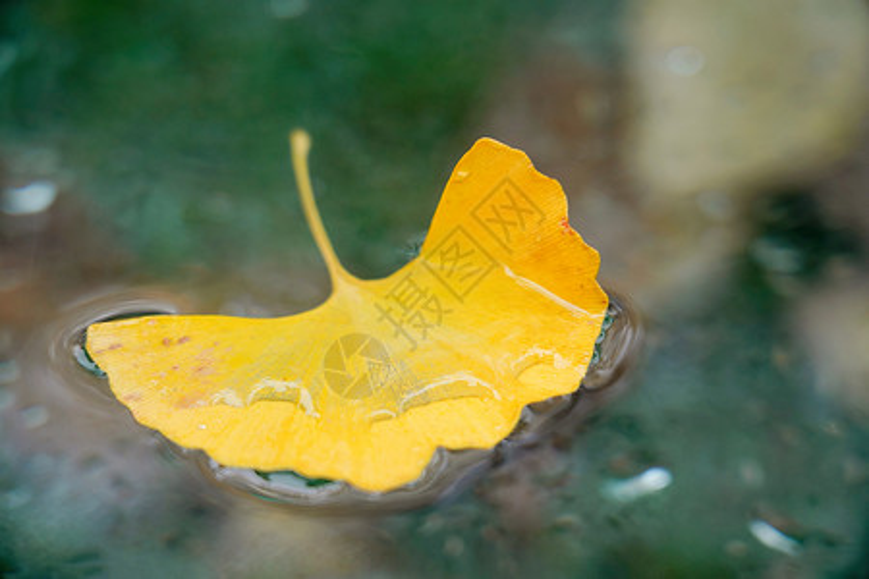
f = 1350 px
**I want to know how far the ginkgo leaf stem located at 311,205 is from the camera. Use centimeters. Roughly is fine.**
~19 cm

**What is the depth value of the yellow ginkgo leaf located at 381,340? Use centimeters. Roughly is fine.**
~17 cm

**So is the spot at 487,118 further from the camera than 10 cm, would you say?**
yes

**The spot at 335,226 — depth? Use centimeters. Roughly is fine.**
~19 cm

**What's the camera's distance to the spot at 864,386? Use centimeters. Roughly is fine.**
~17 cm

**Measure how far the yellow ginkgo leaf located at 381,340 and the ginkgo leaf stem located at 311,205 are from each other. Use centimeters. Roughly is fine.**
~4 cm

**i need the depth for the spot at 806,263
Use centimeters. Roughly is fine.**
~18 cm

